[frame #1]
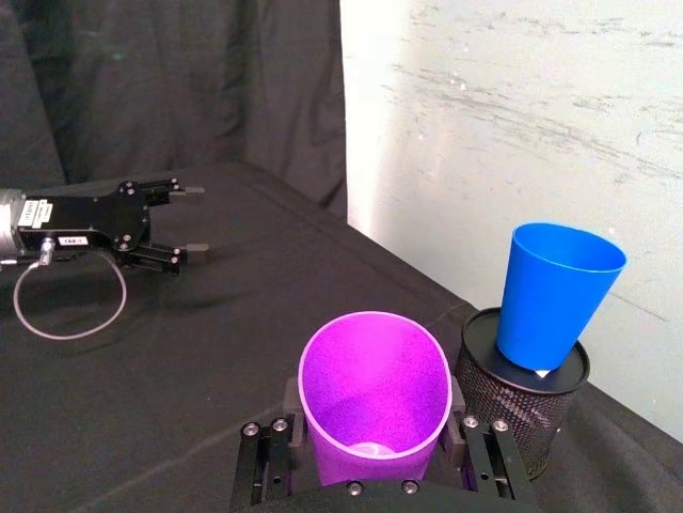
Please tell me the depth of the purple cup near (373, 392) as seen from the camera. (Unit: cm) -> About 17.7 cm from the camera.
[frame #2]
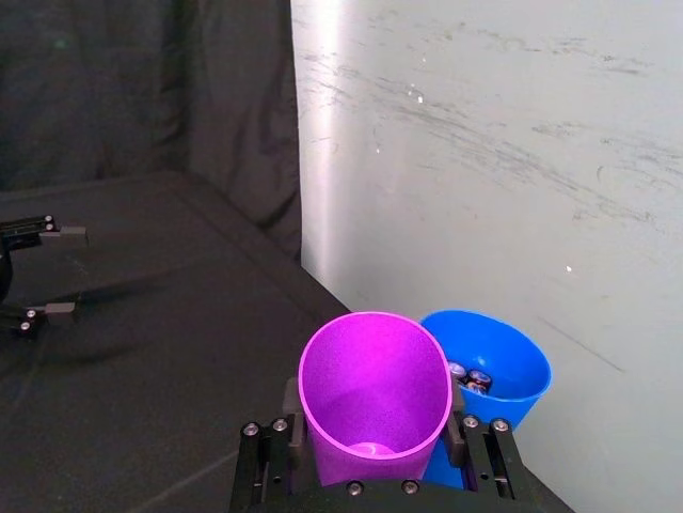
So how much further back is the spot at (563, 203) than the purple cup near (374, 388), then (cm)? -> 35.9 cm farther.
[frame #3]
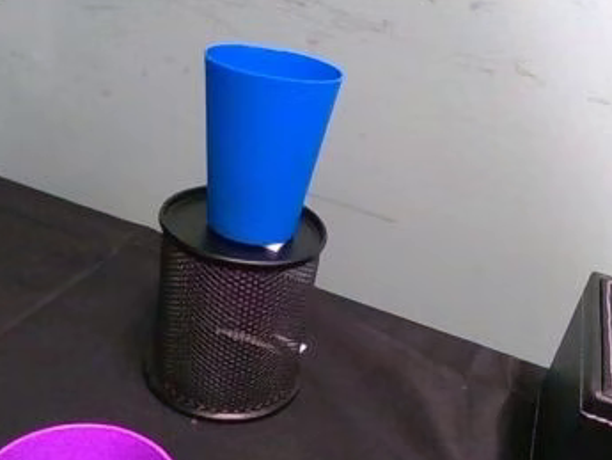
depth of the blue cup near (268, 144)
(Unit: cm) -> Looks like 31.3 cm.
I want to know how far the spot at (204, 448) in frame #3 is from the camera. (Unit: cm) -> It's roughly 34.1 cm from the lens.
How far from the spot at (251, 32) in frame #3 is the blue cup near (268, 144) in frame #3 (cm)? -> Approximately 47.3 cm.
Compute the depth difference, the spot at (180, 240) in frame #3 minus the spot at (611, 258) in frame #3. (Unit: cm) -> That's about -35.9 cm.
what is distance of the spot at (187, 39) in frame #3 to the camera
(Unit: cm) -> That's 78.5 cm.
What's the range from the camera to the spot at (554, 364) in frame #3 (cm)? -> The depth is 39.8 cm.
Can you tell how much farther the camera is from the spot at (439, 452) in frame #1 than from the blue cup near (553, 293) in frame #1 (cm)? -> Roughly 8.8 cm farther from the camera.
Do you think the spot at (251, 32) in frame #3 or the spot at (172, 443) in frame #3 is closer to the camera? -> The spot at (172, 443) in frame #3 sits closer.
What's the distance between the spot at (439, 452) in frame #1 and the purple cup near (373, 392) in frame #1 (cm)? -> approx 18.8 cm
